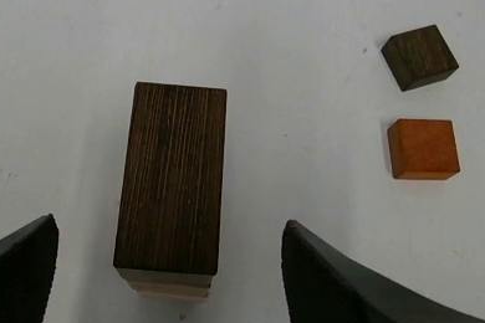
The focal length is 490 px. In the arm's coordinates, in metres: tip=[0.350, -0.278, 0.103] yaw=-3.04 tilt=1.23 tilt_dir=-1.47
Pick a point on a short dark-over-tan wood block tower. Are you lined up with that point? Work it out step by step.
Short dark-over-tan wood block tower: pixel (173, 175)
Going straight down, the gripper lands at: (166, 229)
Gap right in the picture ~ 0.003 m
Gap up in the picture ~ 0.015 m
Picture right, in the arm's axes = (cos(yaw), sin(yaw)) = (cos(-3.04), sin(-3.04)) = (-0.995, -0.101)
Picture up, in the arm's axes = (-sin(yaw), cos(yaw)) = (0.101, -0.995)
Move = gap right * picture right + gap up * picture up = 0.003 * (-0.995, -0.101) + 0.015 * (0.101, -0.995) = (-0.001, -0.015) m
Target = tip + move = (0.350, -0.278) + (-0.001, -0.015) = (0.349, -0.293) m
Length of the move = sqrt((-0.001)**2 + (-0.015)**2) = 0.015 m
Lined up (within 0.02 m)? 0.015 < 0.02, so yes
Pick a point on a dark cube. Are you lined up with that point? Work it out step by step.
Dark cube: pixel (419, 57)
Going straight down, the gripper lands at: (166, 229)
Gap right in the picture ~ 0.135 m
Gap up in the picture ~ 0.119 m
Picture right, in the arm's axes = (cos(yaw), sin(yaw)) = (cos(-3.04), sin(-3.04)) = (-0.995, -0.101)
Picture up, in the arm's axes = (-sin(yaw), cos(yaw)) = (0.101, -0.995)
Move = gap right * picture right + gap up * picture up = 0.135 * (-0.995, -0.101) + 0.119 * (0.101, -0.995) = (-0.122, -0.132) m
Target = tip + move = (0.350, -0.278) + (-0.122, -0.132) = (0.228, -0.410) m
Length of the move = sqrt((-0.122)**2 + (-0.132)**2) = 0.180 m
Lined up (within 0.02 m)? 0.180 >= 0.02, so no
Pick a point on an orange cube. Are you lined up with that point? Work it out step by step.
Orange cube: pixel (424, 148)
Going straight down, the gripper lands at: (166, 229)
Gap right in the picture ~ 0.129 m
Gap up in the picture ~ 0.064 m
Picture right, in the arm's axes = (cos(yaw), sin(yaw)) = (cos(-3.04), sin(-3.04)) = (-0.995, -0.101)
Picture up, in the arm's axes = (-sin(yaw), cos(yaw)) = (0.101, -0.995)
Move = gap right * picture right + gap up * picture up = 0.129 * (-0.995, -0.101) + 0.064 * (0.101, -0.995) = (-0.122, -0.077) m
Target = tip + move = (0.350, -0.278) + (-0.122, -0.077) = (0.228, -0.355) m
Length of the move = sqrt((-0.122)**2 + (-0.077)**2) = 0.144 m
Lined up (within 0.02 m)? 0.144 >= 0.02, so no
